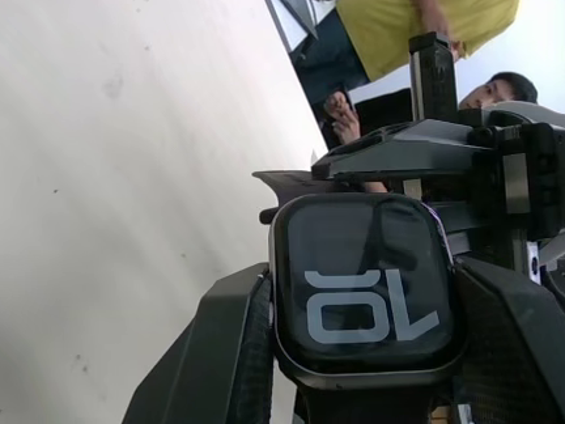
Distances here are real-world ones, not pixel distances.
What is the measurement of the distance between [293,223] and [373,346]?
30 millimetres

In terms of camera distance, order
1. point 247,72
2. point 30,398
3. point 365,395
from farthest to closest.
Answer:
point 247,72
point 30,398
point 365,395

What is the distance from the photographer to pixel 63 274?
6.87 inches

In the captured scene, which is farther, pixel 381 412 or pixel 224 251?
pixel 224 251

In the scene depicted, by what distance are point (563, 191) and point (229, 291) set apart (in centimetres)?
12.2

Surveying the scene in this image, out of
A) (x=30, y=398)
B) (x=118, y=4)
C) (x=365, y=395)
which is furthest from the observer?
(x=118, y=4)

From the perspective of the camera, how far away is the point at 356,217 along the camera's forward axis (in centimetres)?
10.2

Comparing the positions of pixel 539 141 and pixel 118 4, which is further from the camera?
pixel 118 4

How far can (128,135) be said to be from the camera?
0.795ft

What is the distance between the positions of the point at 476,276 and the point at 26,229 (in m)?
0.139

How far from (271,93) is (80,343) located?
375mm

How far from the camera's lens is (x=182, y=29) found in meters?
0.346

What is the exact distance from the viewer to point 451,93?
0.573 feet

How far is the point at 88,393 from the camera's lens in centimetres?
16.6

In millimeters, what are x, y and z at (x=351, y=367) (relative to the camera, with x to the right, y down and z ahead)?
(11, 25, 81)

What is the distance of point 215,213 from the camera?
29.9 centimetres

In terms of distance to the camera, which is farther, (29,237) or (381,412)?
(29,237)

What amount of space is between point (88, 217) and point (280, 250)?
12.2 cm

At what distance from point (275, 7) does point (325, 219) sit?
30.65 inches

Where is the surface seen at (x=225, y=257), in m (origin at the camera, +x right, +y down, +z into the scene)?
(-0.032, 0.026, 0.293)

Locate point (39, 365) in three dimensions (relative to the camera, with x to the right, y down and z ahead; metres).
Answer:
(-0.071, 0.045, 0.153)

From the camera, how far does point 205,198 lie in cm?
29.5

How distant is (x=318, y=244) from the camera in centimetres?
9.8
